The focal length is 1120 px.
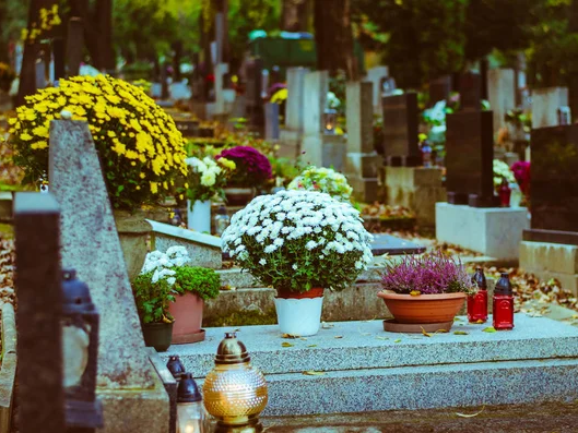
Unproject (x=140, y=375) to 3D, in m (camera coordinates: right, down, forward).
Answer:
(-0.73, 0.79, 5.52)

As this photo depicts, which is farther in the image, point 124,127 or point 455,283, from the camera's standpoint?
point 455,283

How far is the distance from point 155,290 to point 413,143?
9.97 m

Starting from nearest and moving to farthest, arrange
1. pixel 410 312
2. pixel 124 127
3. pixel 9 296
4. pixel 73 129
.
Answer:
1. pixel 73 129
2. pixel 124 127
3. pixel 410 312
4. pixel 9 296

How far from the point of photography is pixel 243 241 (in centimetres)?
822

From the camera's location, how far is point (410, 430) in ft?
22.6

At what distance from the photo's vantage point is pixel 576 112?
2533 cm

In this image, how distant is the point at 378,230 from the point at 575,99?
12.4 metres

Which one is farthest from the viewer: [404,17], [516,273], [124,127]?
[404,17]

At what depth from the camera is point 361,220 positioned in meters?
8.46

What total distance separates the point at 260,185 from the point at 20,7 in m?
34.7

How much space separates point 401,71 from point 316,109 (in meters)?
19.9

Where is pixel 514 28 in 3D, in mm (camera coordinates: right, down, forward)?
(8462, -7066, 41931)

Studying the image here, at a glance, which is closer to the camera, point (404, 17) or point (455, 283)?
point (455, 283)

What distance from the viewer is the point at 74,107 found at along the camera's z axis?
6.95 meters

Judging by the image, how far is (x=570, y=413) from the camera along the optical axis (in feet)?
24.1

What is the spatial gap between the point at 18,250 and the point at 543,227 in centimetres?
1049

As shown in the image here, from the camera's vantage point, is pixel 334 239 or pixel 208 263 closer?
pixel 334 239

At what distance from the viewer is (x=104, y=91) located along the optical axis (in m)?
7.16

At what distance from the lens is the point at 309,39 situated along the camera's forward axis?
3559 centimetres

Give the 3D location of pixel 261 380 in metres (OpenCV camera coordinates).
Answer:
(-0.16, 0.94, 6.45)

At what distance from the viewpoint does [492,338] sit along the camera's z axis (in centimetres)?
793

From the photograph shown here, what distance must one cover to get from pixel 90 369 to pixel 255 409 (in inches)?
83.9
